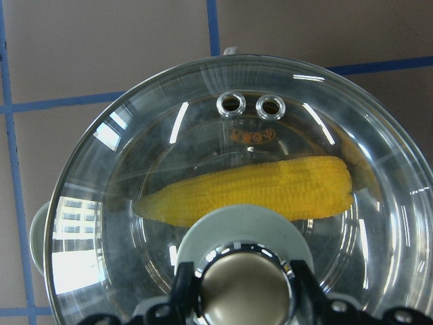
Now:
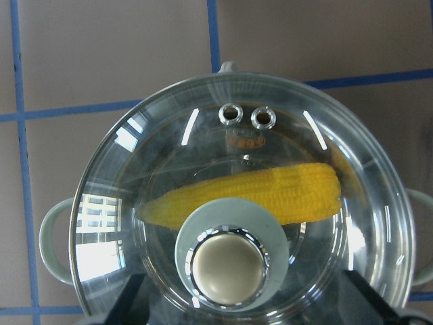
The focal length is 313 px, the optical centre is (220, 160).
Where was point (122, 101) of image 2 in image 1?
[116, 91]
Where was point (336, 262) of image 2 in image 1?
[345, 259]
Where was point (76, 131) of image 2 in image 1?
[68, 123]
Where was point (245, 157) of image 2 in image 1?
[249, 149]
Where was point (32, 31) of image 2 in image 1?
[17, 17]
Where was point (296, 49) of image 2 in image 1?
[301, 34]
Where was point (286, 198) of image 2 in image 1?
[294, 193]
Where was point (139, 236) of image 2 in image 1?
[137, 236]
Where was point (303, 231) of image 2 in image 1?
[310, 225]
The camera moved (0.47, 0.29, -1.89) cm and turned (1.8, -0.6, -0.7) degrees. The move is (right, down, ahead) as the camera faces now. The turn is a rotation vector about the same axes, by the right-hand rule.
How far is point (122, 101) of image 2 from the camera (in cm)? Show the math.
Match in image 1: (116, 91)
Lens distortion: small
Without the rotation = (116, 91) rotated by (-1.8, 0.6, 0.7) degrees = (121, 100)
Shift in x = 121 - 122 = -1 px, too small to triangulate
Depth by eye ≈ 36.9 cm
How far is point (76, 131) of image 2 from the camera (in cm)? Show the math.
Match in image 1: (68, 123)
Lens distortion: small
Without the rotation = (68, 123) rotated by (-1.8, 0.6, 0.7) degrees = (73, 131)
Shift in x = 73 - 76 = -3 px, too small to triangulate
Depth by eye ≈ 37.5 cm
